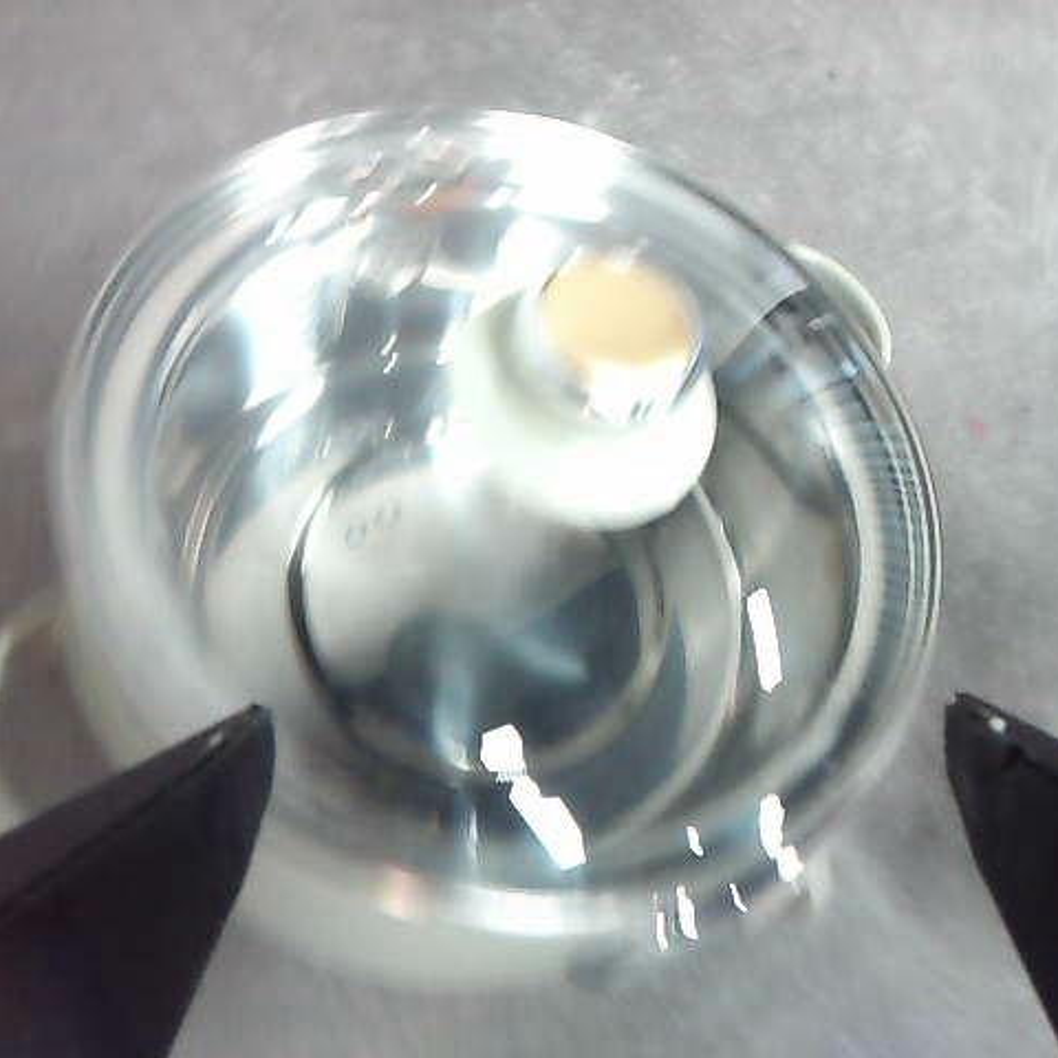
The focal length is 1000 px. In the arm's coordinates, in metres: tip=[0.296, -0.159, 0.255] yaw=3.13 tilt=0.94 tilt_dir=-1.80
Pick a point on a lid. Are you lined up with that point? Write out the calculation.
Lid: at (474, 457)
Going straight down, the gripper lands at: (467, 906)
Gap right in the image ≈ -0.011 m
Gap up in the image ≈ 0.096 m
Image right, in the arm's axes = (cos(yaw), sin(yaw)) = (cos(3.13), sin(3.13)) = (-1.000, 0.012)
Image up, in the arm's axes = (-sin(yaw), cos(yaw)) = (-0.012, -1.000)
Move = gap right × image right + gap up × image up = -0.011 × (-1.000, 0.012) + 0.096 × (-0.012, -1.000) = (0.010, -0.096) m
Goal = tip + move = (0.296, -0.159) + (0.010, -0.096) = (0.306, -0.255) m
Length of the move = √(0.010² + (-0.096)²) = 0.097 m
Lined up (within 0.02 m)? 0.097 ≥ 0.02, so no
